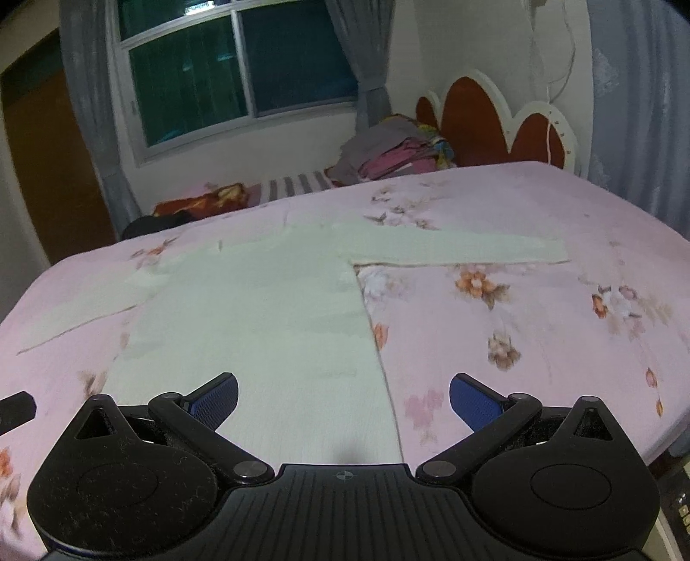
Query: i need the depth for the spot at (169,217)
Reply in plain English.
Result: The estimated depth of the spot at (169,217) from the camera is 1308 mm.
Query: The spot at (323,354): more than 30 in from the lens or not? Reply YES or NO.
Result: NO.
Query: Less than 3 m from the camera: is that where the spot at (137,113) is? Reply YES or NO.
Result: YES.
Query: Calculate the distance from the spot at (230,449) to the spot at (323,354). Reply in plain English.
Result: As the crow flies, the spot at (230,449) to the spot at (323,354) is 289 mm.
